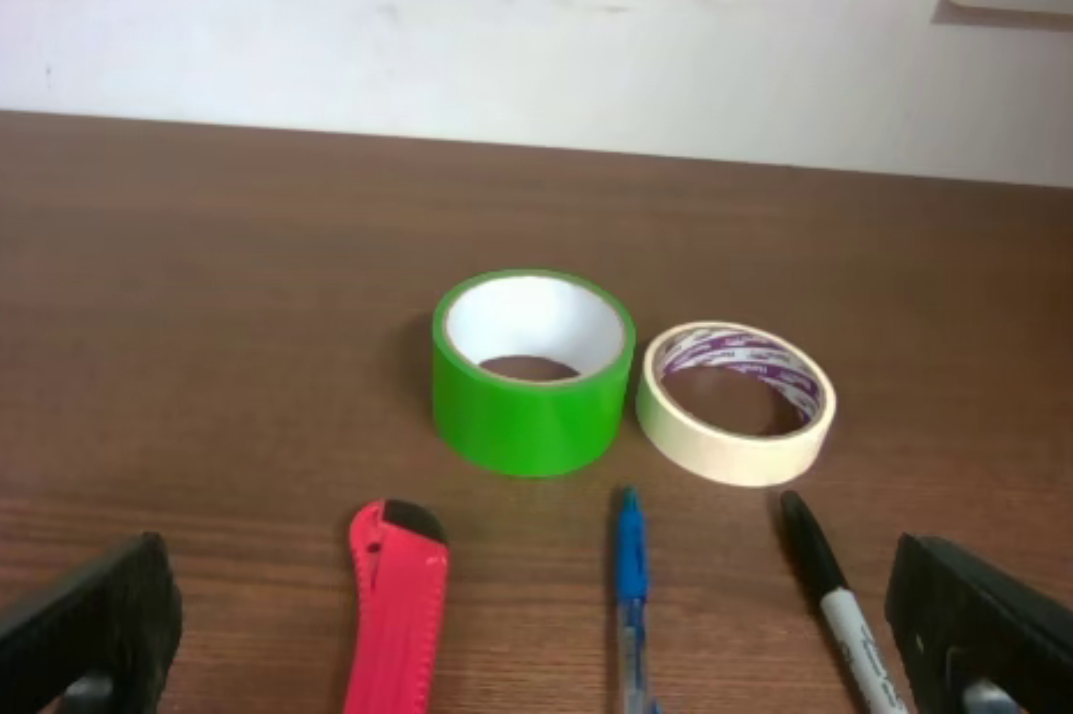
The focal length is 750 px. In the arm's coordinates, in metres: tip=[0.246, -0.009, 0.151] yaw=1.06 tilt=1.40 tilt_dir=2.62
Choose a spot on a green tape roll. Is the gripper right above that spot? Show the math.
Green tape roll: at (533, 427)
Spot straight below the gripper: below the picture
Error right in the picture ≈ 0.008 m
Error up in the picture ≈ 0.165 m
Picture right, in the arm's axes = (cos(yaw), sin(yaw)) = (cos(1.06), sin(1.06)) = (0.489, 0.872)
Picture up, in the arm's axes = (-sin(yaw), cos(yaw)) = (-0.872, 0.489)
Move = error right × picture right + error up × picture up = 0.008 × (0.489, 0.872) + 0.165 × (-0.872, 0.489) = (-0.140, 0.088) m
New position = tip + move = (0.246, -0.009) + (-0.140, 0.088) = (0.106, 0.079) m
Distance to move = √((-0.140)² + 0.088²) = 0.165 m
Lined up (within 0.02 m)? 0.165 ≥ 0.02, so no
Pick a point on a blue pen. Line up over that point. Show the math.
Blue pen: at (629, 526)
Spot straight below the gripper: below the picture
Error right in the picture ≈ 0.048 m
Error up in the picture ≈ 0.135 m
Picture right, in the arm's axes = (cos(yaw), sin(yaw)) = (cos(1.06), sin(1.06)) = (0.489, 0.872)
Picture up, in the arm's axes = (-sin(yaw), cos(yaw)) = (-0.872, 0.489)
Move = error right × picture right + error up × picture up = 0.048 × (0.489, 0.872) + 0.135 × (-0.872, 0.489) = (-0.094, 0.108) m
New position = tip + move = (0.246, -0.009) + (-0.094, 0.108) = (0.152, 0.099) m
Distance to move = √((-0.094)² + 0.108²) = 0.143 m
Lined up before moving (within 0.02 m)? 0.143 ≥ 0.02, so no
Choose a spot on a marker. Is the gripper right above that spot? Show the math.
Marker: at (813, 560)
Spot straight below the gripper: below the picture
Error right in the picture ≈ 0.120 m
Error up in the picture ≈ 0.126 m
Picture right, in the arm's axes = (cos(yaw), sin(yaw)) = (cos(1.06), sin(1.06)) = (0.489, 0.872)
Picture up, in the arm's axes = (-sin(yaw), cos(yaw)) = (-0.872, 0.489)
Move = error right × picture right + error up × picture up = 0.120 × (0.489, 0.872) + 0.126 × (-0.872, 0.489) = (-0.051, 0.166) m
New position = tip + move = (0.246, -0.009) + (-0.051, 0.166) = (0.195, 0.157) m
Distance to move = √((-0.051)² + 0.166²) = 0.174 m
Lined up (within 0.02 m)? 0.174 ≥ 0.02, so no
